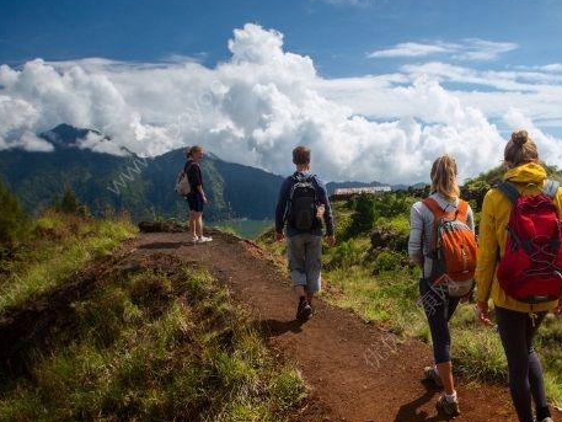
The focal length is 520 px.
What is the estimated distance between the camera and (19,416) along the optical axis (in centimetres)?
813

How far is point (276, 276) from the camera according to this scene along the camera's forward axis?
425 inches

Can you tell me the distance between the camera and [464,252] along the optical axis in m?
4.68

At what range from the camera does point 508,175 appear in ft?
13.3

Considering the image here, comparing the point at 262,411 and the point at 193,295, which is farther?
the point at 193,295

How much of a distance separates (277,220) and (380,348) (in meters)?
2.19

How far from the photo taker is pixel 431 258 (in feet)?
15.9

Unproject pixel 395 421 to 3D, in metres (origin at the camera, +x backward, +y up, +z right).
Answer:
(-5.09, -2.05, 1.11)

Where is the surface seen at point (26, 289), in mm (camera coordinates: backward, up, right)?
(-12838, -1917, -6192)

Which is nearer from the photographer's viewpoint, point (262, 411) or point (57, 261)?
point (262, 411)

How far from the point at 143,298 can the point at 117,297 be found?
0.51 m

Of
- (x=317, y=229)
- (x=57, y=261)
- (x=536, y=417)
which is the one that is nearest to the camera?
(x=536, y=417)

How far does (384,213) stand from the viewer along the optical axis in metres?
24.8

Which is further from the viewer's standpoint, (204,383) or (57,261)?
(57,261)

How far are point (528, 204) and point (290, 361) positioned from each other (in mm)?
3594

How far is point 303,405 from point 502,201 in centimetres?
304

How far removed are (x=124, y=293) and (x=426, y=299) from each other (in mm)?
6785

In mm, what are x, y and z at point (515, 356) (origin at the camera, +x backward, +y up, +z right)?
(-4092, -1138, 1841)

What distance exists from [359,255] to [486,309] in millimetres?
15493

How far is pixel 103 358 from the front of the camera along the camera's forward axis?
8199 mm

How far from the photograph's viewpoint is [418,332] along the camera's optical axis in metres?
7.52

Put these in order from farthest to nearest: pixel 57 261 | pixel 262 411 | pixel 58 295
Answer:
1. pixel 57 261
2. pixel 58 295
3. pixel 262 411

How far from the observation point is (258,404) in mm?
5649
